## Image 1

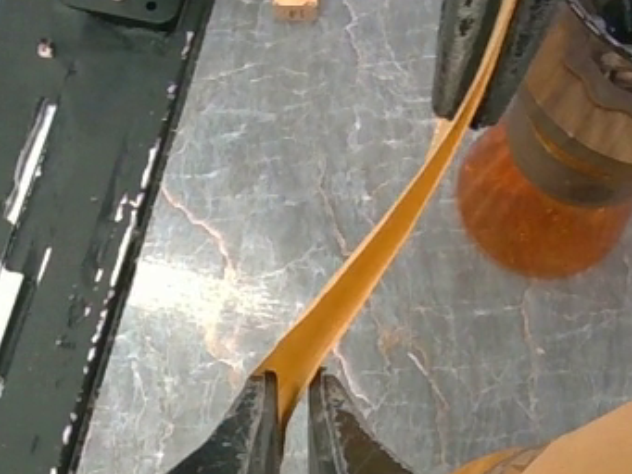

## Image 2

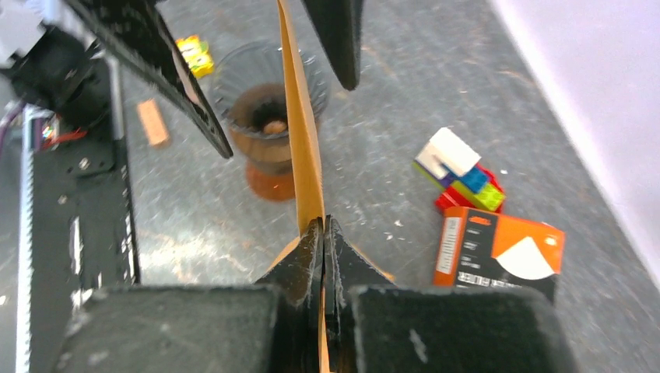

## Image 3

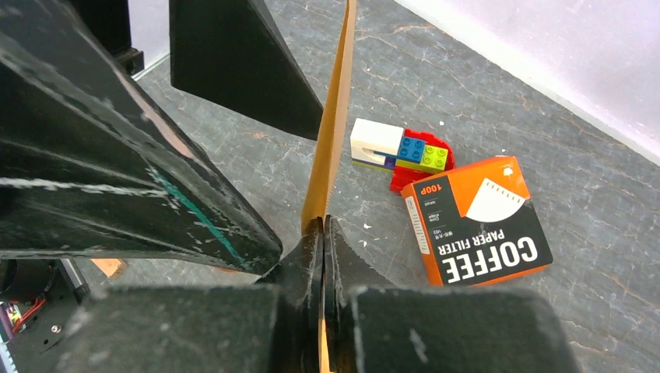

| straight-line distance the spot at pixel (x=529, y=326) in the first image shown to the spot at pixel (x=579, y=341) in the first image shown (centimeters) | 2.6 |
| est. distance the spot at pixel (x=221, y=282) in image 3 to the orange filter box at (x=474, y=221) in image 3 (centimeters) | 34.0 |
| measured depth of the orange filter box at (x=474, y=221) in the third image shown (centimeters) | 39.1 |
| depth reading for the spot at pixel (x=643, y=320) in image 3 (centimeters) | 39.6 |
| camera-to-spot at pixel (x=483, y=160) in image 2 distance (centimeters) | 54.3 |
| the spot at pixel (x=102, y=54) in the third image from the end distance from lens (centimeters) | 45.8 |
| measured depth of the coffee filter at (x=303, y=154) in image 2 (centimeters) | 13.4 |
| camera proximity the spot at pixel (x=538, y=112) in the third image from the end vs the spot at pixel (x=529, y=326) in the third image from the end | spot at pixel (x=538, y=112) in the third image from the end |
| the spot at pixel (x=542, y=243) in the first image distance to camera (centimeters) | 39.9 |
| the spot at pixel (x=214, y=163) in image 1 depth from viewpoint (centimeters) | 43.9 |
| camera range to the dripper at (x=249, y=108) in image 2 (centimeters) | 36.1 |
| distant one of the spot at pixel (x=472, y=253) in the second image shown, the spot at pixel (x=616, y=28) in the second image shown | spot at pixel (x=616, y=28) in the second image shown |
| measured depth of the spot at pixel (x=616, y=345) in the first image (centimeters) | 40.8 |
